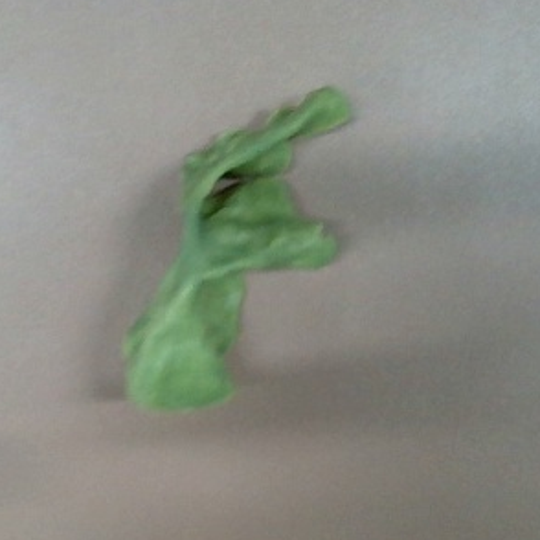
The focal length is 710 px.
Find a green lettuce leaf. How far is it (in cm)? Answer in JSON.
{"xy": [245, 225], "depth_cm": 26.9}
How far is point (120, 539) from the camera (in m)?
0.328
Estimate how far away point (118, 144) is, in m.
0.285
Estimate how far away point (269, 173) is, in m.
0.280
